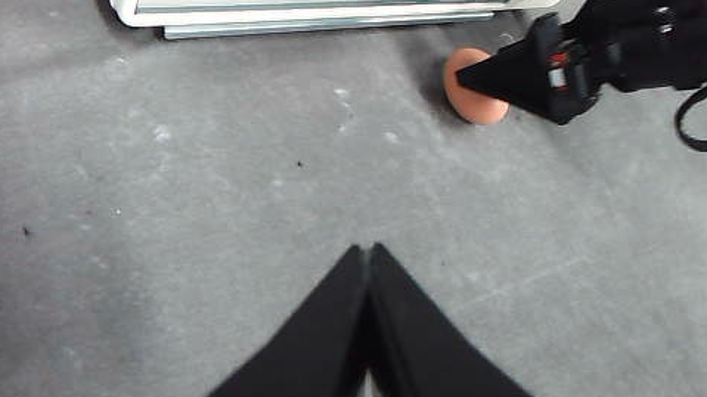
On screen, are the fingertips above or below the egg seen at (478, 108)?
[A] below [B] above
A
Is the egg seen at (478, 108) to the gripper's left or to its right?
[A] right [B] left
A
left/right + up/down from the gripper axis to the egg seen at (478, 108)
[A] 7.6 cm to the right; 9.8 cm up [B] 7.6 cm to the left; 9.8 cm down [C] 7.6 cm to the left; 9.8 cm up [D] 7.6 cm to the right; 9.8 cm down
D
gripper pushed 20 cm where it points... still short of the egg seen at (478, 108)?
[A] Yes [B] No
A
